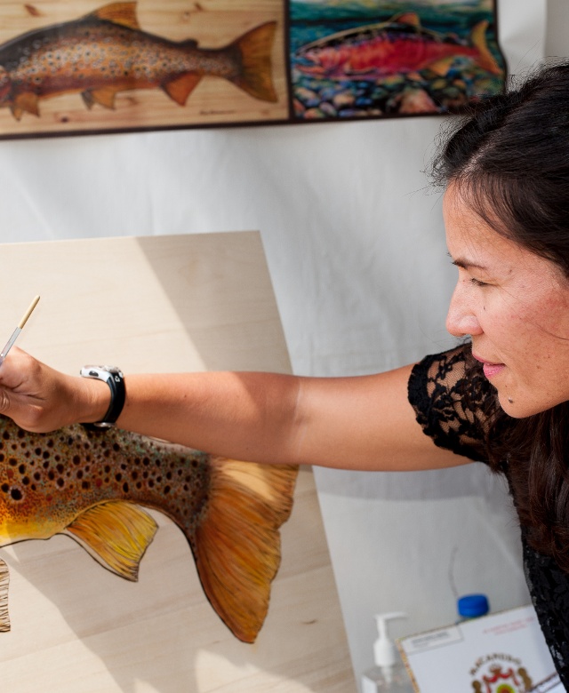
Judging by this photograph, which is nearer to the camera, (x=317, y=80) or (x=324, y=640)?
(x=324, y=640)

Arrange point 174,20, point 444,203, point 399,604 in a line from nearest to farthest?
1. point 444,203
2. point 174,20
3. point 399,604

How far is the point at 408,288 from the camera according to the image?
5.59 ft

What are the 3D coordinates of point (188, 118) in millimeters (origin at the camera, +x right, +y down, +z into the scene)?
(-167, -399, 1446)

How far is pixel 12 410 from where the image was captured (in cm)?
95

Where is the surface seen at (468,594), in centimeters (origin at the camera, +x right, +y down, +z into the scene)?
(39, 52, 173)

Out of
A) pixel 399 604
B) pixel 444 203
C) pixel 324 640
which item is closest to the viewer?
pixel 444 203

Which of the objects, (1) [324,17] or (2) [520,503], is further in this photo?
(1) [324,17]

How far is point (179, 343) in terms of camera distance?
44.8 inches

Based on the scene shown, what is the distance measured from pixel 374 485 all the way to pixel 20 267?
876mm

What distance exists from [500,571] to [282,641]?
0.80 meters

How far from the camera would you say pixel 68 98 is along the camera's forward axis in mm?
1336

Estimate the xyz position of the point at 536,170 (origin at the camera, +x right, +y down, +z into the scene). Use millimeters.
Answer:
(257, -180, 842)

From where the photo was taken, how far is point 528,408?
939 millimetres

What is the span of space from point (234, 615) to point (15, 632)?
0.93 feet

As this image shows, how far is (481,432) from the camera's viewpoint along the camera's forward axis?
1163 millimetres

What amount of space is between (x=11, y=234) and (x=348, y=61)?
718 mm

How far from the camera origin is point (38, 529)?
99cm

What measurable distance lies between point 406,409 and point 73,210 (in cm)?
66

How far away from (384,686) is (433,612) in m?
0.28

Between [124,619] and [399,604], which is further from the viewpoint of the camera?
[399,604]

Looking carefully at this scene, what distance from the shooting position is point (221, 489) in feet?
3.78

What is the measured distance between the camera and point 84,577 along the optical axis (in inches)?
39.6
